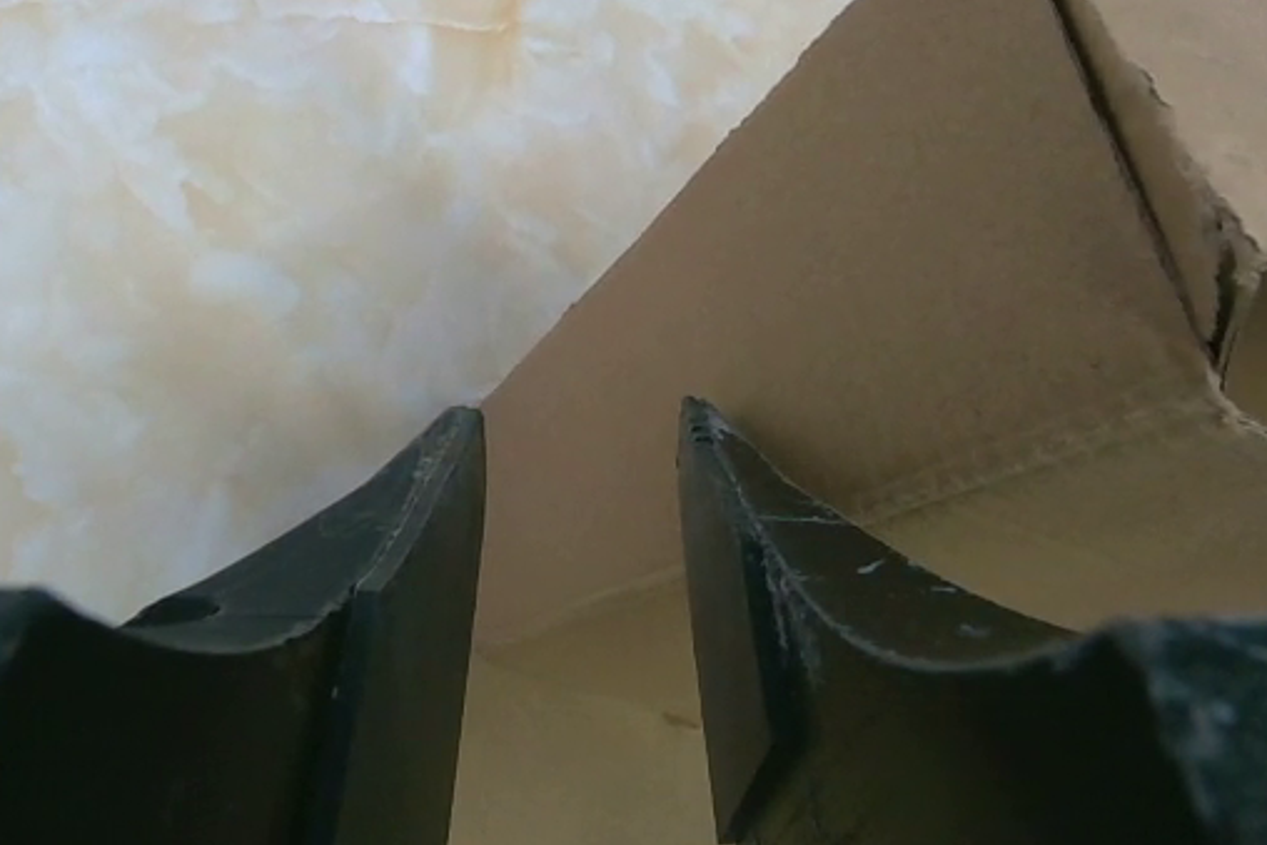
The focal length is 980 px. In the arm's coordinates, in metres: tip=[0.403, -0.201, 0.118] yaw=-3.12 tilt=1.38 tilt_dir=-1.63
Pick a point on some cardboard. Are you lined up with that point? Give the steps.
Cardboard: at (1013, 275)
Spot straight below the gripper: (427, 569)
Error right in the picture ≈ 0.022 m
Error up in the picture ≈ -0.004 m
Picture right, in the arm's axes = (cos(yaw), sin(yaw)) = (cos(-3.12), sin(-3.12)) = (-1.000, -0.022)
Picture up, in the arm's axes = (-sin(yaw), cos(yaw)) = (0.022, -1.000)
Move = error right × picture right + error up × picture up = 0.022 × (-1.000, -0.022) + (-0.004) × (0.022, -1.000) = (-0.022, 0.004) m
Target = tip + move = (0.403, -0.201) + (-0.022, 0.004) = (0.381, -0.197) m
Length of the move = √((-0.022)² + 0.004²) = 0.022 m
Lined up (within 0.02 m)? 0.022 ≥ 0.02, so no
